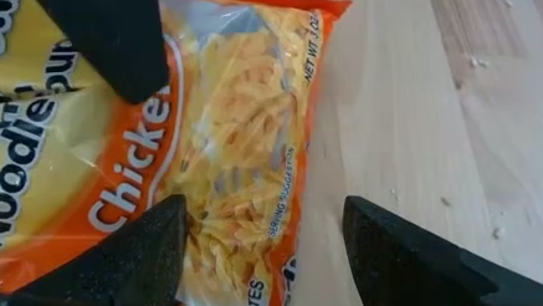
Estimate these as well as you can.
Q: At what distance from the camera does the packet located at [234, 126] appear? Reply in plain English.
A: The distance between the lens and the packet located at [234, 126] is 0.120 m.
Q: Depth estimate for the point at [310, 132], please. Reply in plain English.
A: The point at [310, 132] has a depth from the camera of 0.130 m.
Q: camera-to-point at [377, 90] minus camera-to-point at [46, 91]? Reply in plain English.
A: The point at [377, 90] is farther from the camera than the point at [46, 91] by 0.036 m.
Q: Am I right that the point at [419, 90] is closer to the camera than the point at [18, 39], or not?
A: No
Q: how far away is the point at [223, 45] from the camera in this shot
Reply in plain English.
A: Along the camera's viewing axis, the point at [223, 45] is 0.127 m out.
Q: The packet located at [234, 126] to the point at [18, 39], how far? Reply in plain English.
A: The straight-line distance between the packet located at [234, 126] and the point at [18, 39] is 0.069 m.
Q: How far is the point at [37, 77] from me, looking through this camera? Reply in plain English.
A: The distance from the camera to the point at [37, 77] is 0.108 m.
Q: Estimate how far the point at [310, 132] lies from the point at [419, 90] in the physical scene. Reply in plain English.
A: The direct distance between the point at [419, 90] and the point at [310, 132] works out to 0.046 m.
